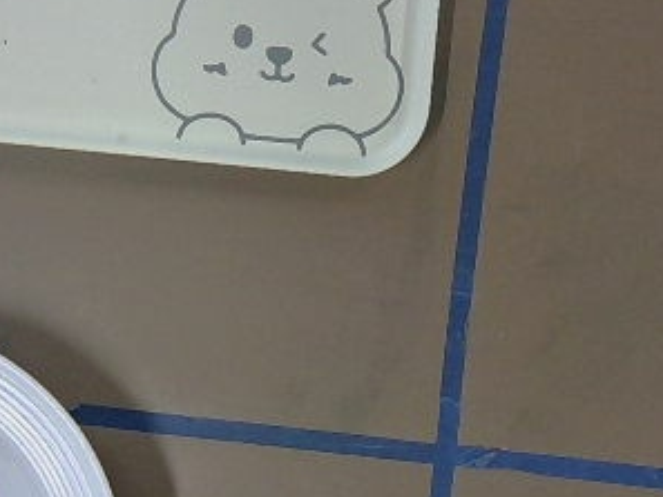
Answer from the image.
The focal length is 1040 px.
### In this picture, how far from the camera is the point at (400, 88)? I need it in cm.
49 cm

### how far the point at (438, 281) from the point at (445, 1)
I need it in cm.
13 cm

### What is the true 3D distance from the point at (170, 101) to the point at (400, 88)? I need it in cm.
11 cm

